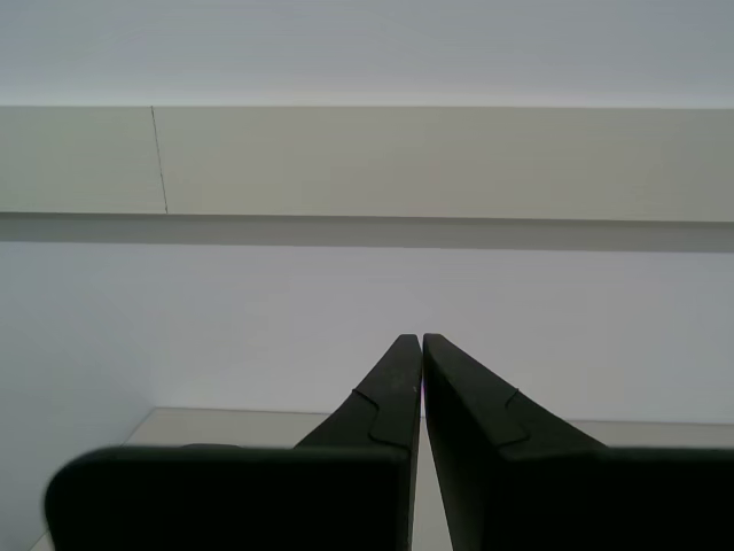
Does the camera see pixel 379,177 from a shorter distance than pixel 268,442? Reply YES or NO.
YES.

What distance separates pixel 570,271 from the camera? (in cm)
58.4 centimetres.

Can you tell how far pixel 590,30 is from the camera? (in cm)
47.5 centimetres.

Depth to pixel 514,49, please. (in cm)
48.4 centimetres.

